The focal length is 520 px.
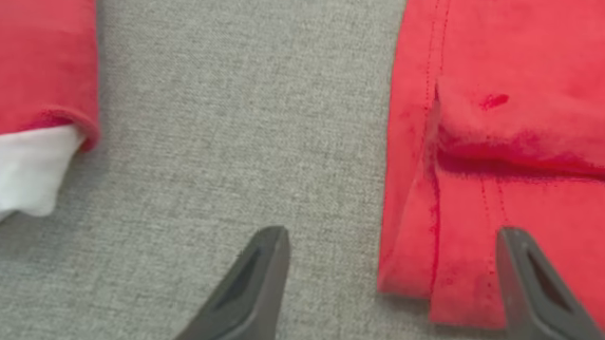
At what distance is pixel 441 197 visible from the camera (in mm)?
124

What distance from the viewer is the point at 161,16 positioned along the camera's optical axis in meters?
0.209

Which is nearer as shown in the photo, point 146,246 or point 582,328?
point 582,328

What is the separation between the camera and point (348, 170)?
0.152 m

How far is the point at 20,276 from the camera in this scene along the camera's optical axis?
135mm

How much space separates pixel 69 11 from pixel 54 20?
0.035 ft

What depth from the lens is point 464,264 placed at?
0.359 feet

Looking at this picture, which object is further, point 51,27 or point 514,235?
point 51,27

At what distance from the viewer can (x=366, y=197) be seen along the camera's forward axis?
0.476ft

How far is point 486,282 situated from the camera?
0.353 feet

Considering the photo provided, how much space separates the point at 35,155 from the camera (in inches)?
4.86

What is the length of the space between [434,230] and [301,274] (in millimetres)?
36

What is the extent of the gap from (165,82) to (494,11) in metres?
0.127

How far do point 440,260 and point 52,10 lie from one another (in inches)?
5.30

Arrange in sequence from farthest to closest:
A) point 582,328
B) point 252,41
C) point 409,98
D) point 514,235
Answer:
point 252,41 → point 409,98 → point 514,235 → point 582,328

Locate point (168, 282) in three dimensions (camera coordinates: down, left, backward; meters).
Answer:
(0.028, 0.033, -0.131)

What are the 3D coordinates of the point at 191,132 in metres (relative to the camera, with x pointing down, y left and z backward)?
(-0.011, 0.033, -0.165)

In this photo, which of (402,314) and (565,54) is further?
(565,54)

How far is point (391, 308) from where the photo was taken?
122 millimetres

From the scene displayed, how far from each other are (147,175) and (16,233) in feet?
0.117

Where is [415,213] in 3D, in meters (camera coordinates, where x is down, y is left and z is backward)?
(0.010, -0.027, -0.122)

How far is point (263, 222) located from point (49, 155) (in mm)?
52

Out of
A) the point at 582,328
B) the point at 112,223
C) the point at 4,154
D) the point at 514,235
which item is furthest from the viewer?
the point at 112,223
